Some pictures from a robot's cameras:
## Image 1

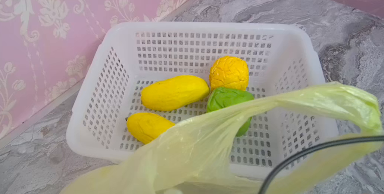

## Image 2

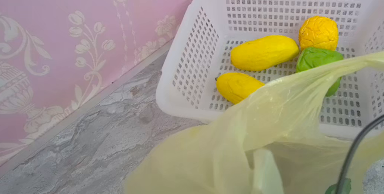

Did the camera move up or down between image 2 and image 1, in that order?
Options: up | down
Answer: up
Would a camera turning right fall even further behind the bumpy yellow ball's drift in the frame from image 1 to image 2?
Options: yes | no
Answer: no
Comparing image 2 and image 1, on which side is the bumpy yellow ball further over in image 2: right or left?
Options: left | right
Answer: right
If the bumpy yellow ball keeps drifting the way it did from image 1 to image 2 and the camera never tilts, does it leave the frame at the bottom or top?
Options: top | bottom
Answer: top
